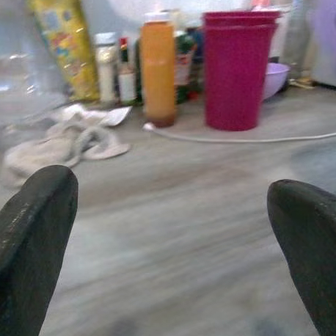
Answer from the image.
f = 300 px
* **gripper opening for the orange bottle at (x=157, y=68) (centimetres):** 5.1
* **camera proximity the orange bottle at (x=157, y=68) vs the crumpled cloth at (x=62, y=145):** crumpled cloth
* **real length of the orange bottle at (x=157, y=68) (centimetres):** 16.1
